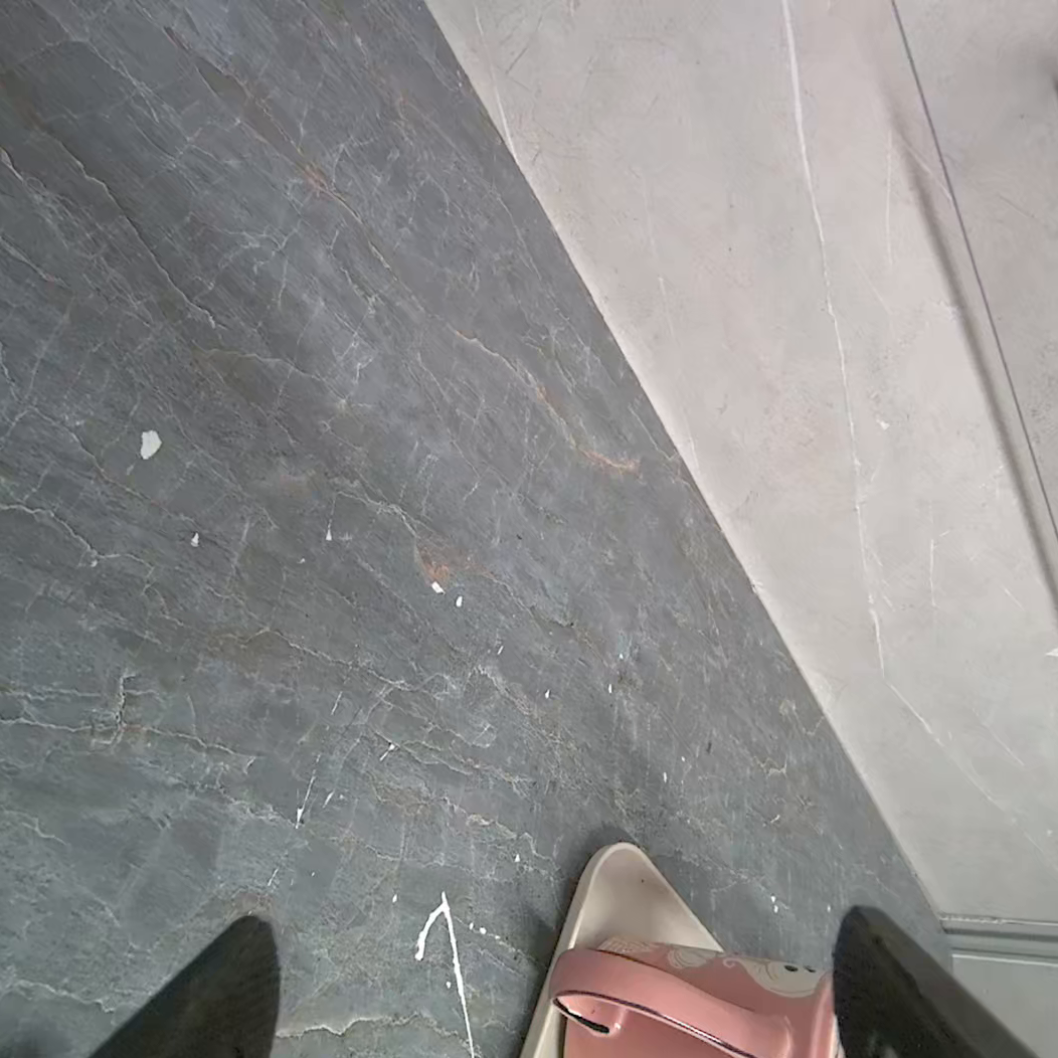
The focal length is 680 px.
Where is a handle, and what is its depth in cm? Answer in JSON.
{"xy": [610, 987], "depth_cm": 27.1}
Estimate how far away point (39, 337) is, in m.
0.216
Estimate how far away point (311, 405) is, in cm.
28.9
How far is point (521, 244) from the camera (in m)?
0.437
